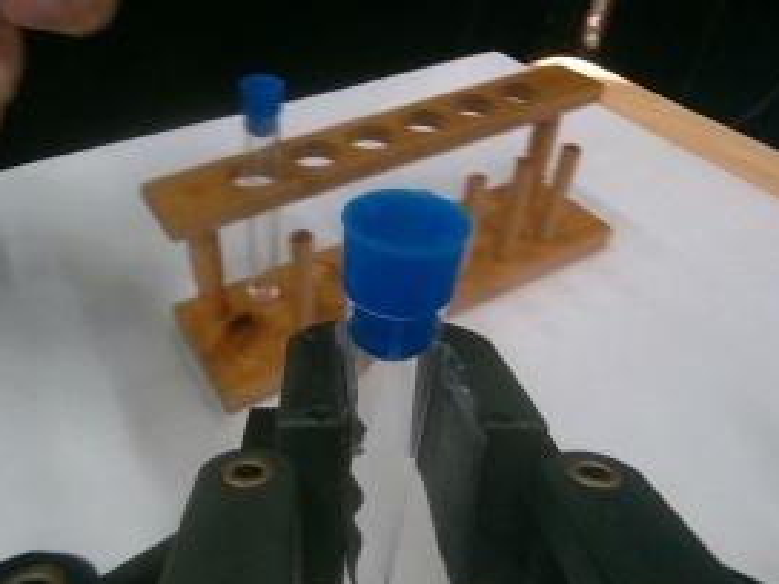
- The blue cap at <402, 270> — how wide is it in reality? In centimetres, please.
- ~1.3 centimetres
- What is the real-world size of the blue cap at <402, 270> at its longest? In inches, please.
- ~0.8 inches
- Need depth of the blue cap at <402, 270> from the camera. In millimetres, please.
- ~64 millimetres
